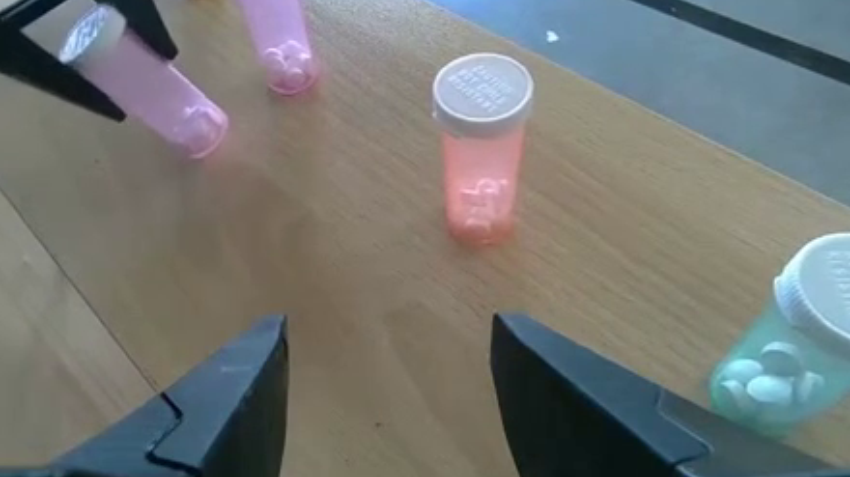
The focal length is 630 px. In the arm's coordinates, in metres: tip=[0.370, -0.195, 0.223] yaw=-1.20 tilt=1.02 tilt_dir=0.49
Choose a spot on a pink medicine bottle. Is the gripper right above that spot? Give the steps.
Pink medicine bottle: at (145, 87)
Where the gripper would land: (434, 473)
Error right in the image ≈ -0.090 m
Error up in the image ≈ 0.125 m
Image right, in the arm's axes = (cos(yaw), sin(yaw)) = (cos(-1.20), sin(-1.20)) = (0.362, -0.932)
Image up, in the arm's axes = (-sin(yaw), cos(yaw)) = (0.932, 0.362)
Move = error right · image right + error up · image up = -0.090 · (0.362, -0.932) + 0.125 · (0.932, 0.362) = (0.084, 0.129) m
New position = tip + move = (0.370, -0.195) + (0.084, 0.129) = (0.454, -0.066) m
Distance to move = √(0.084² + 0.129²) = 0.154 m
Lined up (within 0.02 m)? 0.154 ≥ 0.02, so no
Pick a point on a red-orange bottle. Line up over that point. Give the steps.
Red-orange bottle: at (480, 151)
Where the gripper would land: (434, 473)
Error right in the image ≈ 0.022 m
Error up in the image ≈ 0.070 m
Image right, in the arm's axes = (cos(yaw), sin(yaw)) = (cos(-1.20), sin(-1.20)) = (0.362, -0.932)
Image up, in the arm's axes = (-sin(yaw), cos(yaw)) = (0.932, 0.362)
Move = error right · image right + error up · image up = 0.022 · (0.362, -0.932) + 0.070 · (0.932, 0.362) = (0.073, 0.005) m
New position = tip + move = (0.370, -0.195) + (0.073, 0.005) = (0.443, -0.190) m
Distance to move = √(0.073² + 0.005²) = 0.073 m
Lined up already (within 0.02 m)? 0.073 ≥ 0.02, so no
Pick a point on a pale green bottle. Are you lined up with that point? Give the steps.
Pale green bottle: at (829, 331)
Where the gripper would land: (434, 473)
Error right in the image ≈ 0.079 m
Error up in the image ≈ 0.005 m
Image right, in the arm's axes = (cos(yaw), sin(yaw)) = (cos(-1.20), sin(-1.20)) = (0.362, -0.932)
Image up, in the arm's axes = (-sin(yaw), cos(yaw)) = (0.932, 0.362)
Move = error right · image right + error up · image up = 0.079 · (0.362, -0.932) + 0.005 · (0.932, 0.362) = (0.033, -0.072) m
New position = tip + move = (0.370, -0.195) + (0.033, -0.072) = (0.403, -0.267) m
Distance to move = √(0.033² + (-0.072)²) = 0.079 m
Lined up (within 0.02 m)? 0.079 ≥ 0.02, so no
